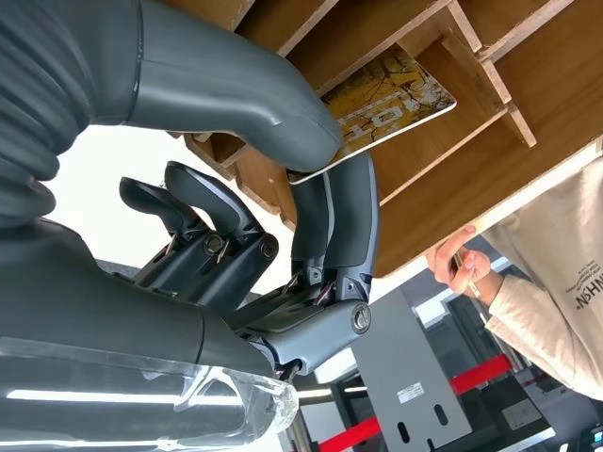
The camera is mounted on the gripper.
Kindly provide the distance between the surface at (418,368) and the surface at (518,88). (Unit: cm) approximately 95.4 centimetres
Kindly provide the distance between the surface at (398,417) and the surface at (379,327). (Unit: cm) approximately 23.8 centimetres
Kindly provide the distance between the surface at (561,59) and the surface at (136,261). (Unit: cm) approximately 33.5 centimetres
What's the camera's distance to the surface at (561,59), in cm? approximately 17.9 centimetres
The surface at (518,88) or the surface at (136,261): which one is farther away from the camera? the surface at (136,261)
